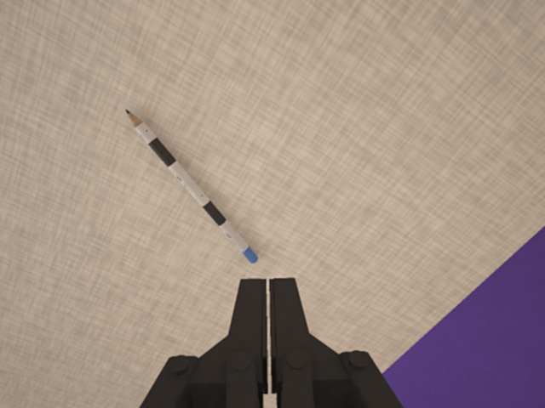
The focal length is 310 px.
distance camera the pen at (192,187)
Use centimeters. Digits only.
20.3
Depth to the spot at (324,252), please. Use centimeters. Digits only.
23.2
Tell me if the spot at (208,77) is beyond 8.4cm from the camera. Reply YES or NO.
YES
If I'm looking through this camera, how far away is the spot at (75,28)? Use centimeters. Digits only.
17.1
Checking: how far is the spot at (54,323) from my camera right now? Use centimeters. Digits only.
26.2
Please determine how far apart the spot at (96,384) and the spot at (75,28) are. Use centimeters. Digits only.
30.0
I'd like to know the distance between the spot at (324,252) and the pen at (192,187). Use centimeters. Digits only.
10.6
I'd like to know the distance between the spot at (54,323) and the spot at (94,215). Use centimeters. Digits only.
11.7
